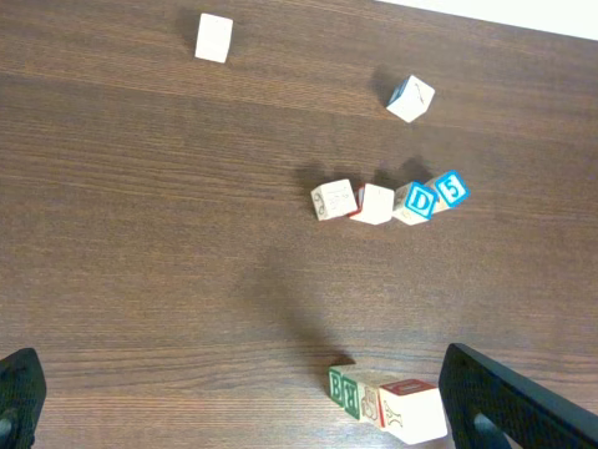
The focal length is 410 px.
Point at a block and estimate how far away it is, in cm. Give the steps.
Location: (409, 105)
Edges: (396, 90), (426, 110)
Apparent size = √((426 − 396)² + (110 − 90)²) = 36 px
True size ≈ 3.7 cm
Distance = focal length × true size / apparent size = 410 × 3.7 / 36 = 42.1 cm
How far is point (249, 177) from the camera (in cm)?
39.9
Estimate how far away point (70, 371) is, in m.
0.338
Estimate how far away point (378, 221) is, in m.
0.398
